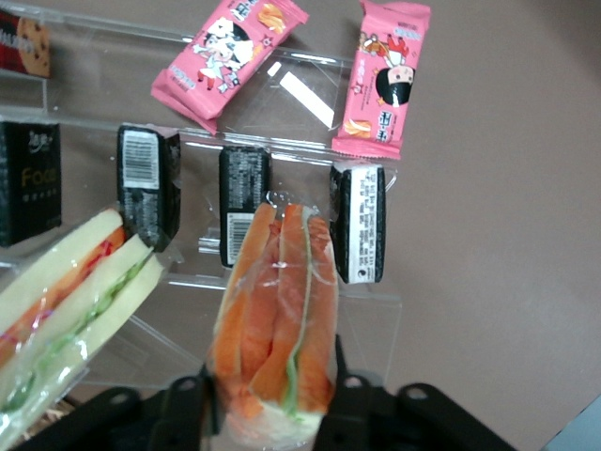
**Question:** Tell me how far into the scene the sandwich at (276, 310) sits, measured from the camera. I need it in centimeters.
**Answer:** 14 centimeters

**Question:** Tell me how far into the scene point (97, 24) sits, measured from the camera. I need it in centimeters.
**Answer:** 31 centimeters

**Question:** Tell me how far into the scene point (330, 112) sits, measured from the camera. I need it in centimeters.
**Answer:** 34 centimeters

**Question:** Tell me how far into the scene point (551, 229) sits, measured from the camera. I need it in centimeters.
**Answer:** 39 centimeters

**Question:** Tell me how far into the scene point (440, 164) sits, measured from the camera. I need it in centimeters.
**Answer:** 36 centimeters

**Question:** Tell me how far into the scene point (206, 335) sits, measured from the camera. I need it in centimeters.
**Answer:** 38 centimeters

